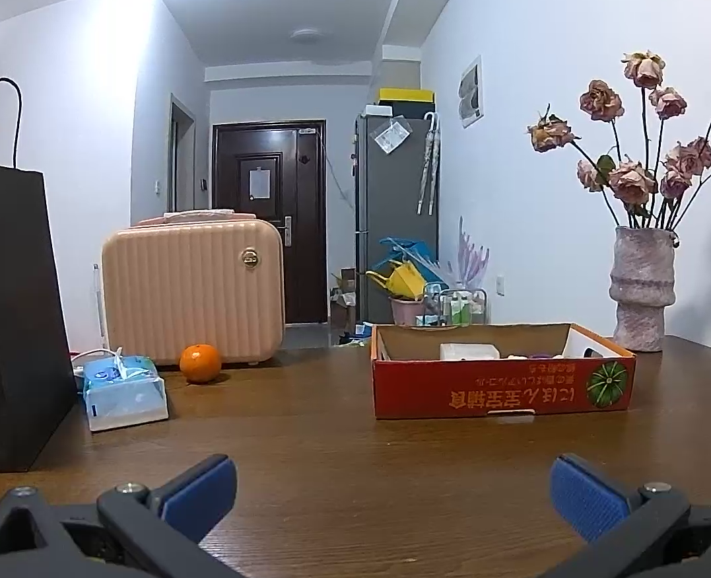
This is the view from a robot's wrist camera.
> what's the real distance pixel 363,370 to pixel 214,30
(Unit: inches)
156.1
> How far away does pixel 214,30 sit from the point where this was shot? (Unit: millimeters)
3705
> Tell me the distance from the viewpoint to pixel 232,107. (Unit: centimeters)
489.9
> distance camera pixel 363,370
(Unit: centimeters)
77.0
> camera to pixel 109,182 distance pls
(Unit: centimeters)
275.2
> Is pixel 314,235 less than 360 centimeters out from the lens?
no
